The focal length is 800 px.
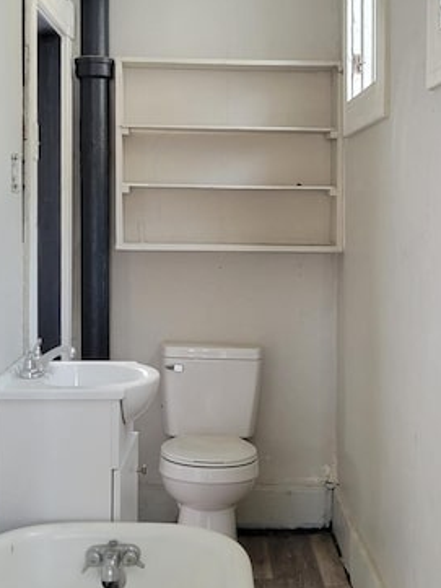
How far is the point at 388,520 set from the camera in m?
2.53

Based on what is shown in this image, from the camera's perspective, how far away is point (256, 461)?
10.5 feet

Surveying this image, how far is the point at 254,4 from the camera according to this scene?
11.3ft

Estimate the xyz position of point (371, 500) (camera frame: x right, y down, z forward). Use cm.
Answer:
(52, 70, 281)

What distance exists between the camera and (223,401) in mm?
3386

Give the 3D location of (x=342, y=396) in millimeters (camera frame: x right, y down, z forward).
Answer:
(520, 427, 3438)

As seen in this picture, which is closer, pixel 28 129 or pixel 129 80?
pixel 28 129

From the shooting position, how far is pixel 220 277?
11.6 feet

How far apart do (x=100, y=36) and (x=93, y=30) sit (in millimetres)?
37

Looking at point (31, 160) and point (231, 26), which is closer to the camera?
point (31, 160)

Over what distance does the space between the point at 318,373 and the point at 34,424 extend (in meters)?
1.64

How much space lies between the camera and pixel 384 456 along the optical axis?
258cm

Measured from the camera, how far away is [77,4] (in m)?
3.28

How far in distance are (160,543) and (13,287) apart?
0.86 meters

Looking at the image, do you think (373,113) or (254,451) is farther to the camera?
(254,451)

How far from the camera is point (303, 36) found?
345cm

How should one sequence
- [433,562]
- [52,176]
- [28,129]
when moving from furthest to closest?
[52,176] > [28,129] > [433,562]

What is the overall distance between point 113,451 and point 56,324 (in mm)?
1011

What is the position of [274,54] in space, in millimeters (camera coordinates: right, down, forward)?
(238, -1064, 3456)

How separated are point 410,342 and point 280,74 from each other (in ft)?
5.48

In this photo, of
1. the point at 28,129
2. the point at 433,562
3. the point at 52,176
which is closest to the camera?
the point at 433,562

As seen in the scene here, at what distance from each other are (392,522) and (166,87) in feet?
6.61

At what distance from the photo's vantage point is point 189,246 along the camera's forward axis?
10.9ft
